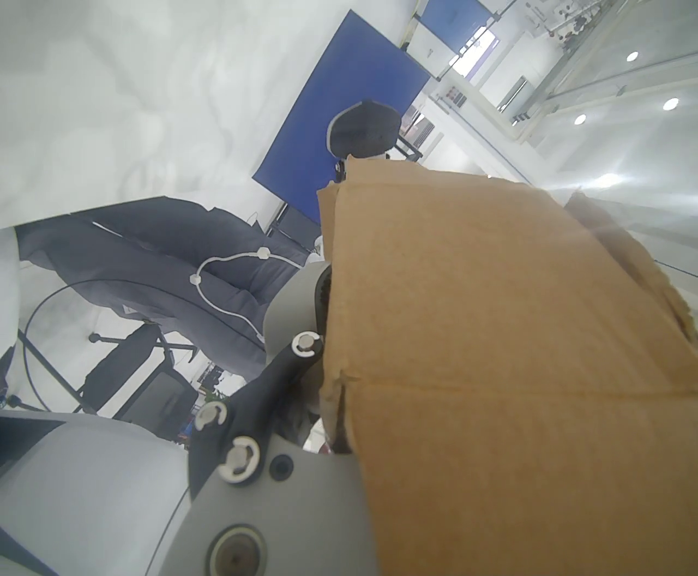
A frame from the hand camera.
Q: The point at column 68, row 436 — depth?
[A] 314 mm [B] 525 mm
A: [A] 314 mm
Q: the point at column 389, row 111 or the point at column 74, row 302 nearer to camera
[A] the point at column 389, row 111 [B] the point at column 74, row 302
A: [A] the point at column 389, row 111
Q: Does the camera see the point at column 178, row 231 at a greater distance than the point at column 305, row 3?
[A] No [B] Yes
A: [B] Yes
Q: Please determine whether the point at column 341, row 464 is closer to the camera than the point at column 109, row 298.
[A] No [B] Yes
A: [B] Yes
